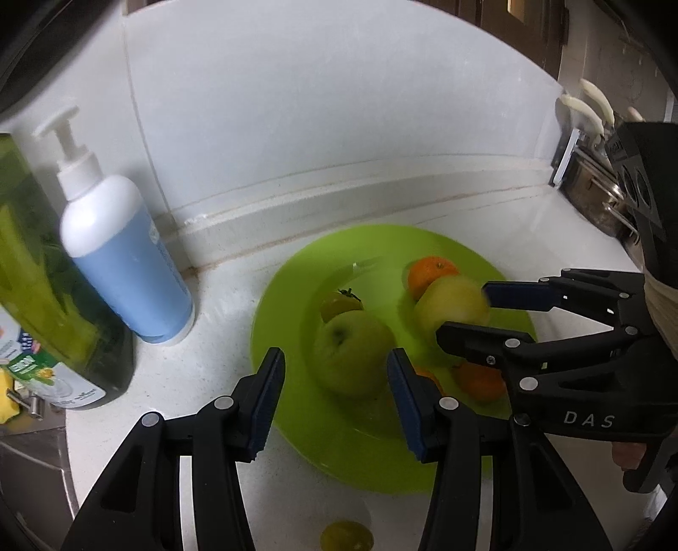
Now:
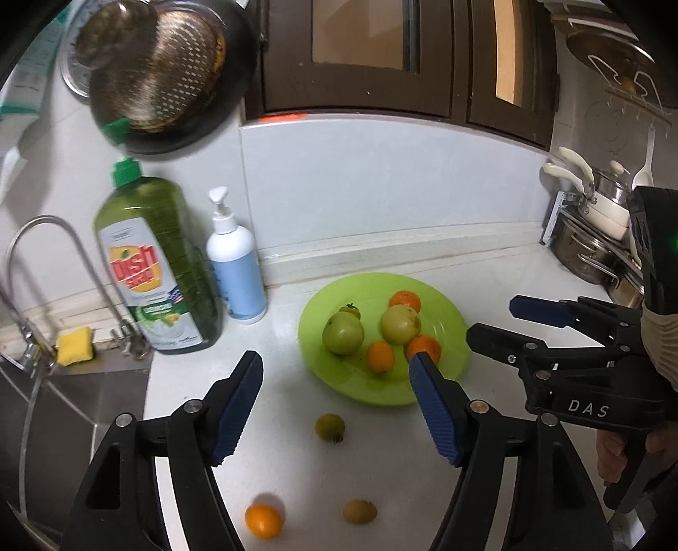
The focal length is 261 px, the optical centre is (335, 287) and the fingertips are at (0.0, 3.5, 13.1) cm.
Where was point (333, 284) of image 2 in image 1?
[305, 251]
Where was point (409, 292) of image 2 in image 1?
[439, 259]
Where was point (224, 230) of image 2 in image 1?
[76, 191]
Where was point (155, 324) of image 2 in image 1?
[34, 384]
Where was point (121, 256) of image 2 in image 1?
out of view
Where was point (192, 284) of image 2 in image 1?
[47, 315]
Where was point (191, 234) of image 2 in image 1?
[43, 223]
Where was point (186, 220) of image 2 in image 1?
[28, 202]
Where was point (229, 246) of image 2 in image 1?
[89, 220]
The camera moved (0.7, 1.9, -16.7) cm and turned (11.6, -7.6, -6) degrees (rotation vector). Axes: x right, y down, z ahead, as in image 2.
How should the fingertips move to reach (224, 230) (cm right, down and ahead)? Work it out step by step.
In image 1: (76, 191)
Lens distortion: too large to triangulate
Depth by eye ≈ 27.0 cm
Right of the camera ≈ -12.5 cm
Down from the camera ≈ -6.4 cm
From the fingertips = (right, down, depth) - fingertips = (-12.5, -6.4, 27.0) - (0.0, 3.5, 13.1) = (-12.5, -9.9, 13.9) cm
If I closed now, would that point be between the fingertips? no
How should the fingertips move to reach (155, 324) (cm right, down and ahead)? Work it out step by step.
In image 1: (34, 384)
Lens distortion: too large to triangulate
Depth by eye ≈ 25.4 cm
Right of the camera ≈ -21.4 cm
Down from the camera ≈ 4.3 cm
From the fingertips = (right, down, depth) - fingertips = (-21.4, 4.3, 25.4) - (0.0, 3.5, 13.1) = (-21.4, 0.8, 12.3) cm
If I closed now, would that point be between the fingertips? no
